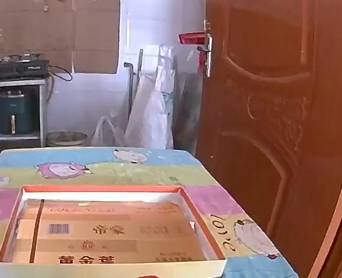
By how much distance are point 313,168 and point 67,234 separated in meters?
0.625

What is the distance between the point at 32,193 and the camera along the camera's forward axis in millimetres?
523

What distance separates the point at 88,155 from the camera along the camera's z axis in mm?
809

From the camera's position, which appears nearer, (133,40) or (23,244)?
(23,244)

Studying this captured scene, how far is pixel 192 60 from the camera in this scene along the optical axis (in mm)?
2217

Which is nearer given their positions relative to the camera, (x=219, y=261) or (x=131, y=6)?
(x=219, y=261)

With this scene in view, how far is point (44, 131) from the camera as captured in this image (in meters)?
1.959

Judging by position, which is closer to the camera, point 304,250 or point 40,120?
point 304,250

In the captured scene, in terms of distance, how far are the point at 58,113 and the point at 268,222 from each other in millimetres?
1756

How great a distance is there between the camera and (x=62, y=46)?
7.157ft

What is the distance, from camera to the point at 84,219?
488mm

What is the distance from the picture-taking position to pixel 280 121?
0.900 meters

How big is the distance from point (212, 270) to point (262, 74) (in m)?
0.737

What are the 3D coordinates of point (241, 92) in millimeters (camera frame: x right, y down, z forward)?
(254, -171, 1100)

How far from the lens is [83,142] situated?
2.120m

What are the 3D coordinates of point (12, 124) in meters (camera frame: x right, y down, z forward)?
(-0.973, -0.120, 1.819)

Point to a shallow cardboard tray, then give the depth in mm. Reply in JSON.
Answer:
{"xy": [109, 277], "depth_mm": 355}

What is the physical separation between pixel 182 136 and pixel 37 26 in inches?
50.89
